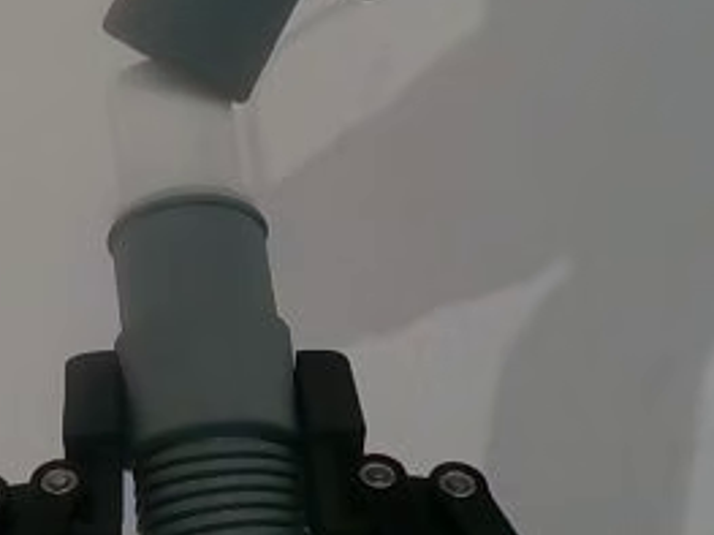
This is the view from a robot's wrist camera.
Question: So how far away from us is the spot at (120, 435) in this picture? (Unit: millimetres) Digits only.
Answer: 146

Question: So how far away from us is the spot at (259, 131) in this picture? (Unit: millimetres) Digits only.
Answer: 273

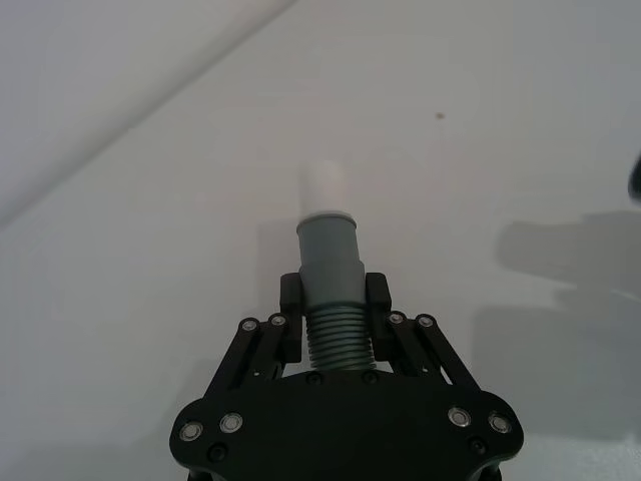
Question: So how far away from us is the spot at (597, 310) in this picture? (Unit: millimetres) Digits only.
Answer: 154

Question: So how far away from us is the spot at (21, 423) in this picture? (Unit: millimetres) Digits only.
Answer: 151

